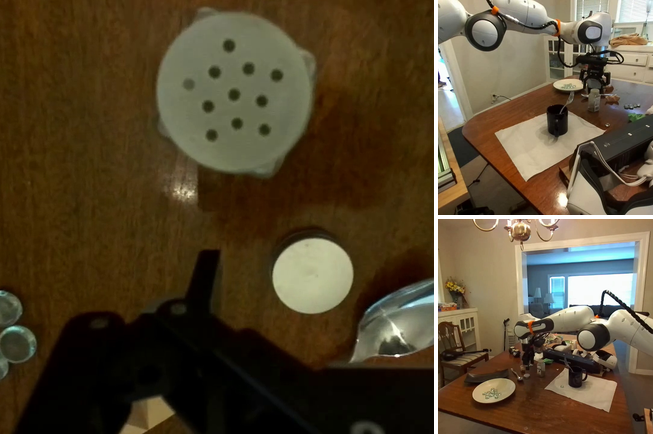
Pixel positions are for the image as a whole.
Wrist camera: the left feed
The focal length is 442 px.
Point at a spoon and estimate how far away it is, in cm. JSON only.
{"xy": [407, 320], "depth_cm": 22.6}
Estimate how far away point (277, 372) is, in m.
0.09
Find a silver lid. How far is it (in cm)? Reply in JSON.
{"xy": [313, 275], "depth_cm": 22.5}
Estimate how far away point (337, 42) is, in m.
0.21
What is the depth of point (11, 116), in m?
0.21
